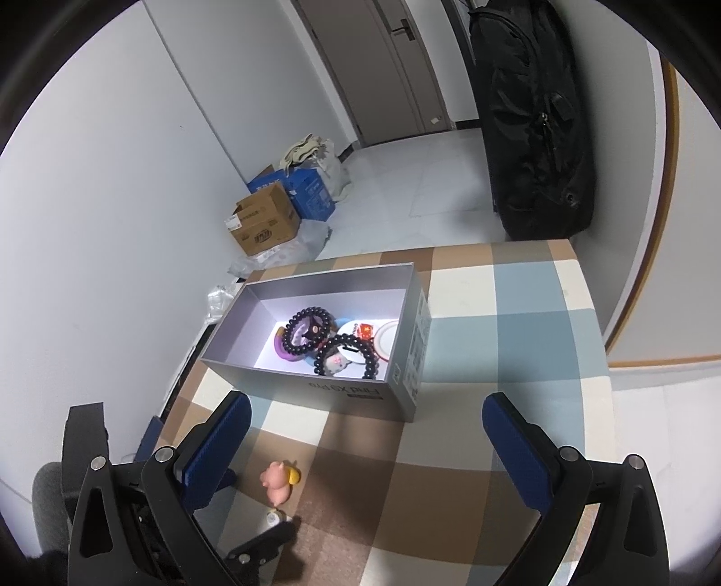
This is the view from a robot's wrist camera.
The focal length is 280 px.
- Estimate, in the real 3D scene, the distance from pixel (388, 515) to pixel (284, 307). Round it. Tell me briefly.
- The real-world distance between pixel (388, 515) and pixel (284, 307) is approximately 22 cm.
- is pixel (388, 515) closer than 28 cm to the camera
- yes
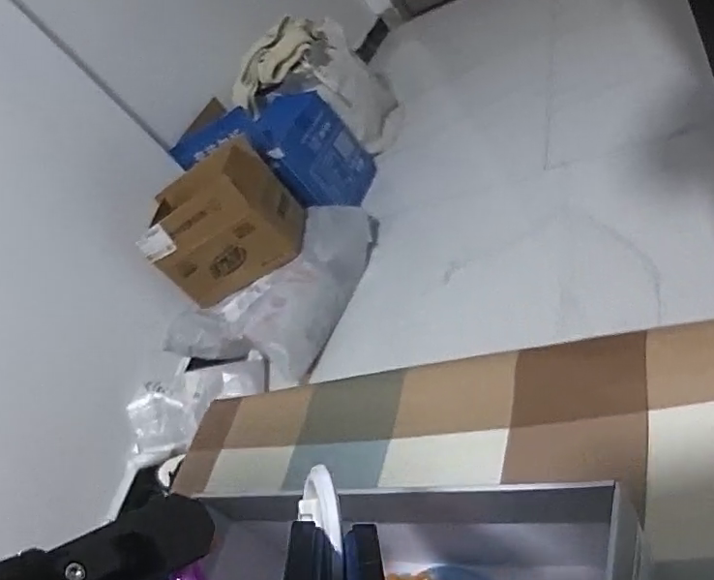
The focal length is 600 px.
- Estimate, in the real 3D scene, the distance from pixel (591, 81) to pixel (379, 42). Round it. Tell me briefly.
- The real-world distance between pixel (591, 81) and pixel (379, 42) is approximately 130 cm.
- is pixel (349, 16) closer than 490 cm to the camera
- yes
